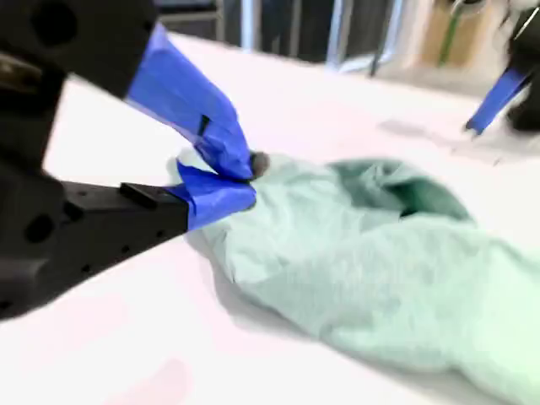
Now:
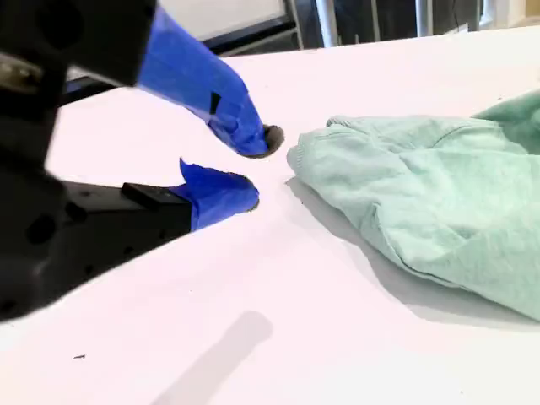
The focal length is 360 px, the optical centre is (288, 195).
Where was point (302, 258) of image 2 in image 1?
[159, 265]
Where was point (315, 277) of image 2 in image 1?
[164, 284]
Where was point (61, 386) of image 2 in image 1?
out of view
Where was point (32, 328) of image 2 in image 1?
out of view
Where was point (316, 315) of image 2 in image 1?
[155, 318]
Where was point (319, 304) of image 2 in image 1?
[160, 308]
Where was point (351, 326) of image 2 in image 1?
[181, 329]
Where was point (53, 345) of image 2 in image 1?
out of view
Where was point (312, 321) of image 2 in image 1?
[150, 322]
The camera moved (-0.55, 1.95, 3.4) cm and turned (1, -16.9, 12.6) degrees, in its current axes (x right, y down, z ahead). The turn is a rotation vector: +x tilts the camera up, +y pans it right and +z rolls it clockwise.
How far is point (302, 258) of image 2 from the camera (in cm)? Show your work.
Same point in image 1: (159, 265)
Lens distortion: too large to triangulate
Depth ≈ 16.5 cm
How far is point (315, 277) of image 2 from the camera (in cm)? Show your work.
Same point in image 1: (164, 284)
Lens distortion: too large to triangulate
Depth ≈ 15.2 cm
